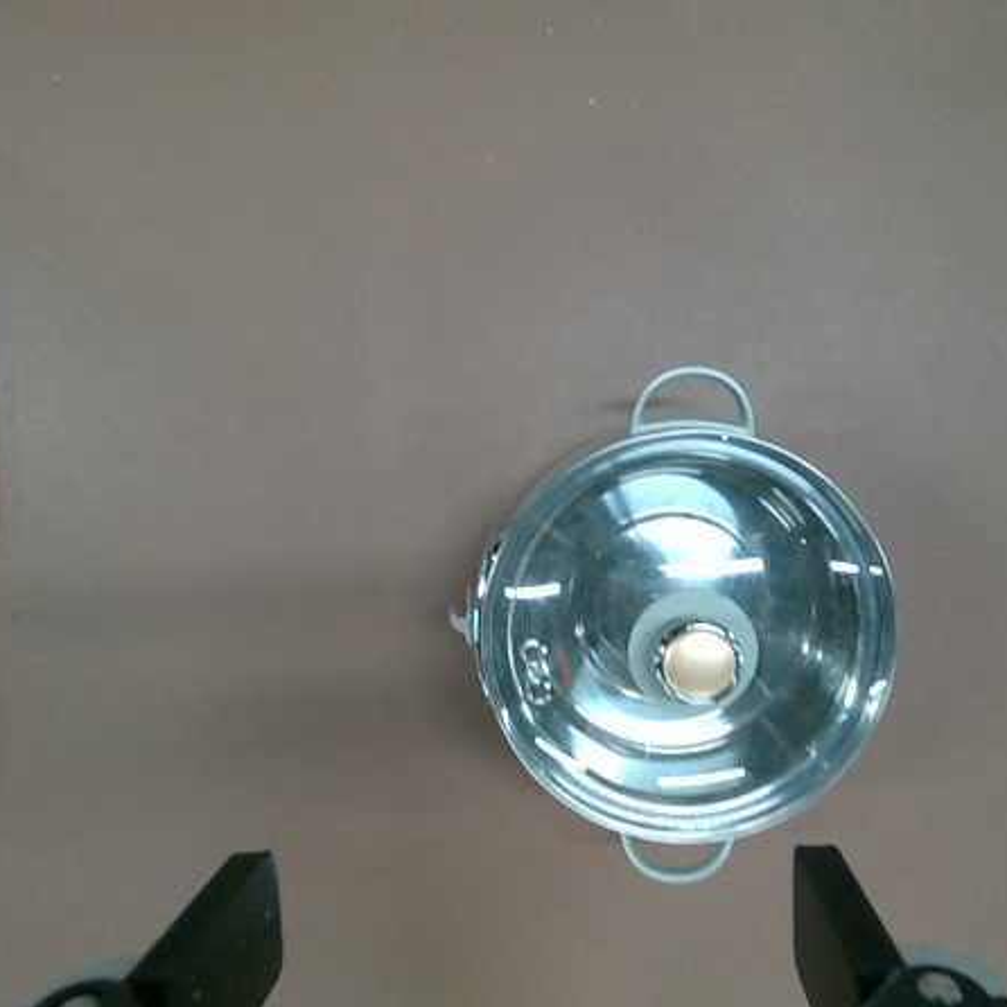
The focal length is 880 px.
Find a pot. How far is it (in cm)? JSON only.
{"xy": [676, 626], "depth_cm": 46.3}
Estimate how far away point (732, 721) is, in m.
0.573
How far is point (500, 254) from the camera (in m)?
0.603
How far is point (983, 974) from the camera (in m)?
0.656
